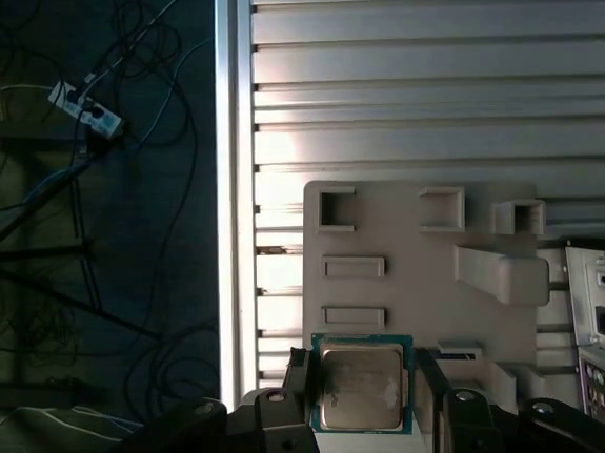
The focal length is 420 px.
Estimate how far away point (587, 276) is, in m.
0.372
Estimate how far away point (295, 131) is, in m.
0.404
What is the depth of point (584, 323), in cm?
37.4
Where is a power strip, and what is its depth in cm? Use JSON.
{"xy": [97, 116], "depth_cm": 124.1}
